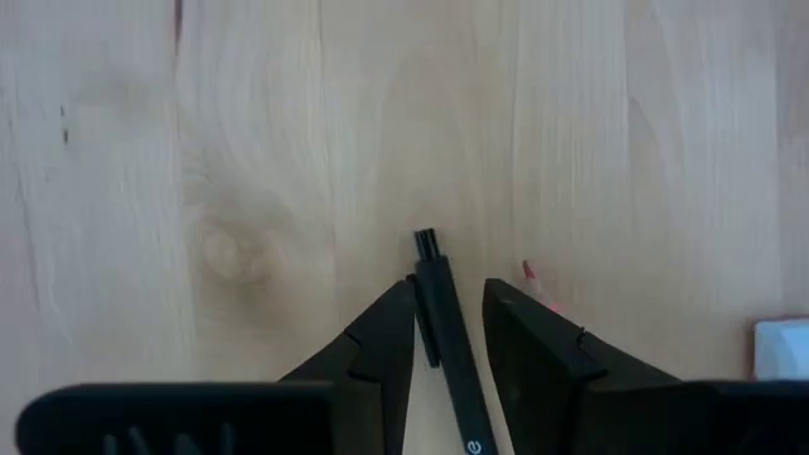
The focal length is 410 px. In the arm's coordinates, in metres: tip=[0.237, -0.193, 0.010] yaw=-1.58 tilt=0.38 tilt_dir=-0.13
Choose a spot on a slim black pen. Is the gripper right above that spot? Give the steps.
Slim black pen: at (445, 335)
Where the gripper would land: (439, 296)
Error right in the image ≈ 0.002 m
Error up in the image ≈ -0.012 m
Image right, in the arm's axes = (cos(yaw), sin(yaw)) = (cos(-1.58), sin(-1.58)) = (-0.009, -1.000)
Image up, in the arm's axes = (-sin(yaw), cos(yaw)) = (1.000, -0.009)
Move = error right × image right + error up × image up = 0.002 × (-0.009, -1.000) + (-0.012) × (1.000, -0.009) = (-0.012, -0.002) m
Target = tip + move = (0.237, -0.193) + (-0.012, -0.002) = (0.225, -0.195) m
Length of the move = √((-0.012)² + (-0.002)²) = 0.012 m
Lined up (within 0.02 m)? 0.012 < 0.02, so yes
